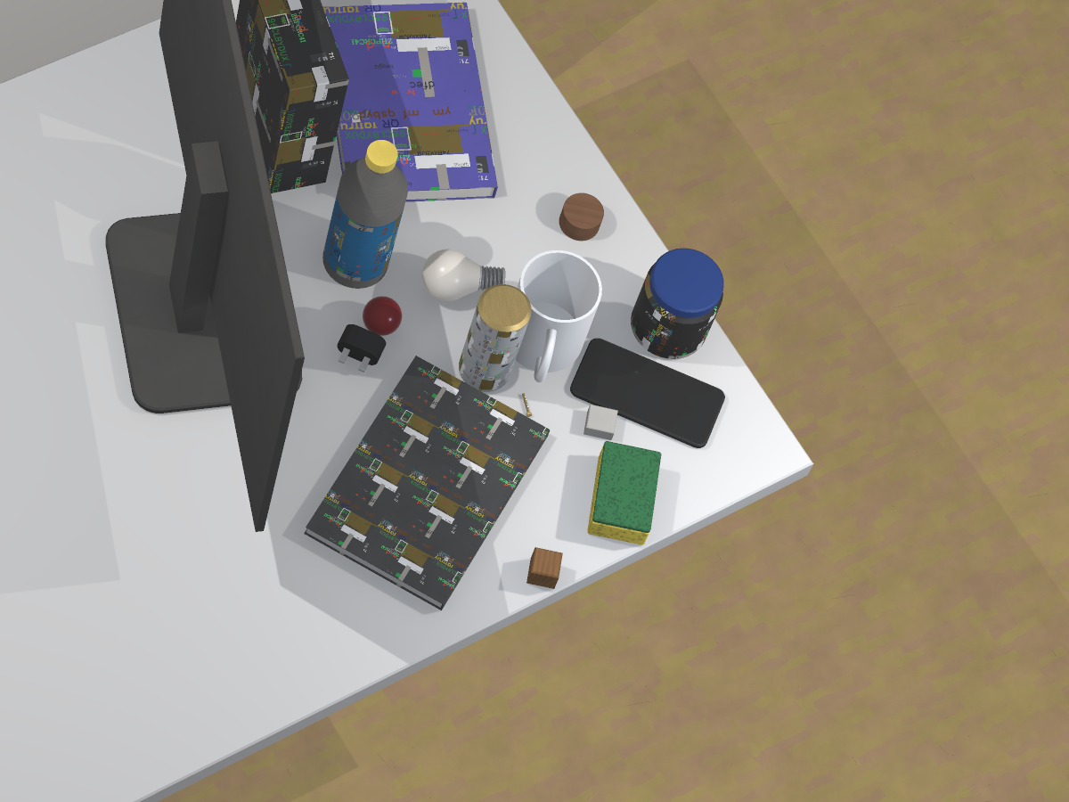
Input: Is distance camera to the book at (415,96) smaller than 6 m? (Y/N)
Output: Y
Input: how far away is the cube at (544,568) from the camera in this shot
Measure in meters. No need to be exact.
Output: 3.4
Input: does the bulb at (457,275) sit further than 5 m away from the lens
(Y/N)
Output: N
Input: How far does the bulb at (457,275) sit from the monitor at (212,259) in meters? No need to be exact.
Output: 0.3
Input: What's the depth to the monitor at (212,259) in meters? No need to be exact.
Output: 3.4
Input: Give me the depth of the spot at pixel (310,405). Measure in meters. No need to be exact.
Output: 3.5
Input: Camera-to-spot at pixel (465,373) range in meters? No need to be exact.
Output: 3.5
